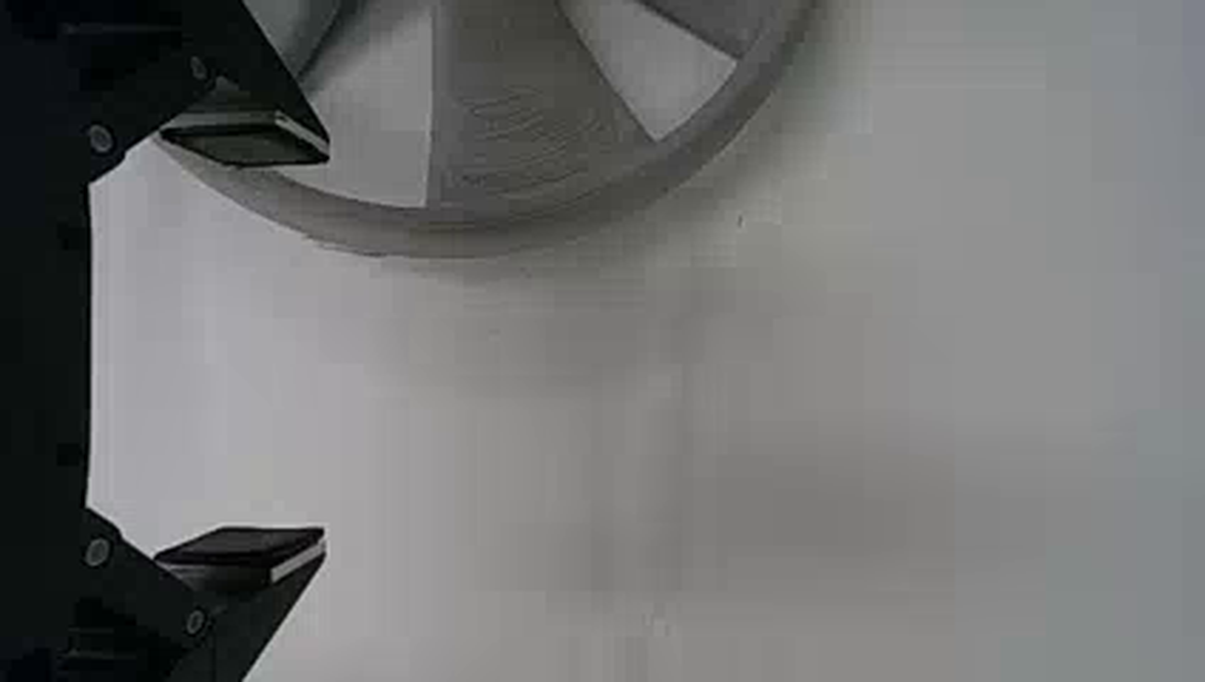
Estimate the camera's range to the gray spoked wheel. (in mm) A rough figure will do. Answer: The gray spoked wheel lies at roughly 245 millimetres from the camera.
